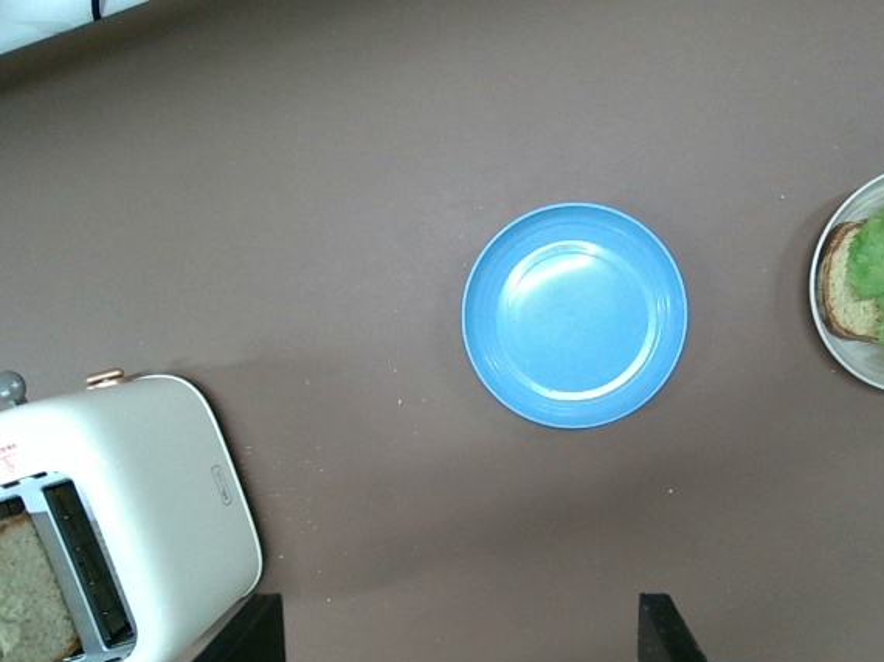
> which way should the gripper go, right or left, to line up with the blue plate at 574,303?
right
> Hey, how would you shift the blue plate at 574,303 so it ends up where the toaster at 118,465 is? Use the camera's left/right, up/down and forward/back. I need it in meters. Positive means left and up and forward.
[0.346, -0.133, -0.112]
